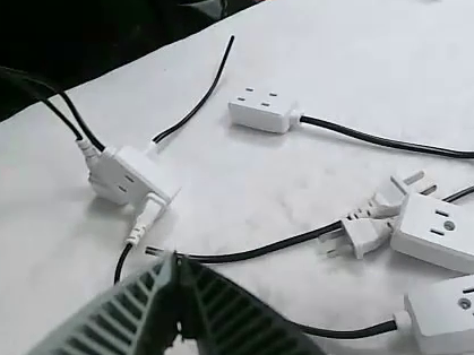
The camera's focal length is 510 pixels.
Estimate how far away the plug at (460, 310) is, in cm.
23.4
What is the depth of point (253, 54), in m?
0.47
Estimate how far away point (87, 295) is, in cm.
32.5
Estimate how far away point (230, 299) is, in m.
0.11
